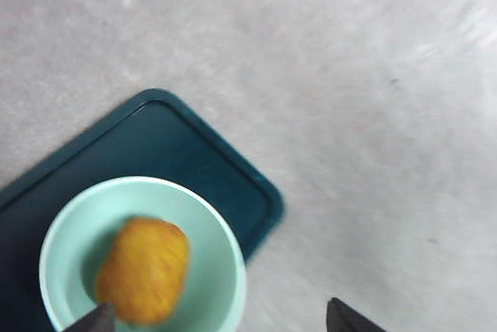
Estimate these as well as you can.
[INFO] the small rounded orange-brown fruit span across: 52 mm.
